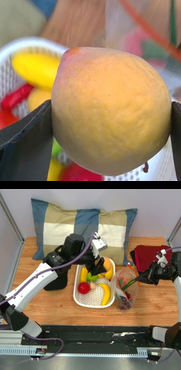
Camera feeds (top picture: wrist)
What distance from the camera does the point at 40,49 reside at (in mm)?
407

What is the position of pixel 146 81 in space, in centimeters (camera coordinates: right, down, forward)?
(3.1, -0.5, 12.6)

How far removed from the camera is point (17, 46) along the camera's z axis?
40.5cm

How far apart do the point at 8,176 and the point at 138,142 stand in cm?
6.7

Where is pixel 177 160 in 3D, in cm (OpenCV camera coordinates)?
(4.9, 3.9, 12.6)

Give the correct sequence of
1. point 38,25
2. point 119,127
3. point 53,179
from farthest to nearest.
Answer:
1. point 38,25
2. point 53,179
3. point 119,127

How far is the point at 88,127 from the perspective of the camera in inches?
4.86

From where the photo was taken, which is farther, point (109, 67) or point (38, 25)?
point (38, 25)

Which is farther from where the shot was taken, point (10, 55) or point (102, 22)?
point (102, 22)

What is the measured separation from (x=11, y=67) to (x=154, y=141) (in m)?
0.362

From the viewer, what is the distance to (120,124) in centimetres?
12.0

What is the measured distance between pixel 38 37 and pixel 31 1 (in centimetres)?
7.2

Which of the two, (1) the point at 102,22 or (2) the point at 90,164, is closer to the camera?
(2) the point at 90,164

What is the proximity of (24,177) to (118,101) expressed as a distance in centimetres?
5.5

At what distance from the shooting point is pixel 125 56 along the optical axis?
5.28 inches

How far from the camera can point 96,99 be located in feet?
0.398

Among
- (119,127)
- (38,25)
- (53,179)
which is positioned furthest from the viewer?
(38,25)

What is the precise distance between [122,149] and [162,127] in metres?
0.027

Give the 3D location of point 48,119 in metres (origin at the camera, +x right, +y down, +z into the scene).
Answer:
(-0.022, 0.016, 0.130)

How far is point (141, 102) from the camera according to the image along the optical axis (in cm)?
12.1

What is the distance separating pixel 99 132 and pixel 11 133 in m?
0.044

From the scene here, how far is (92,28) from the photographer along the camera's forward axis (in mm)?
494

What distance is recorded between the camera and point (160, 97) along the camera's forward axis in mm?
126
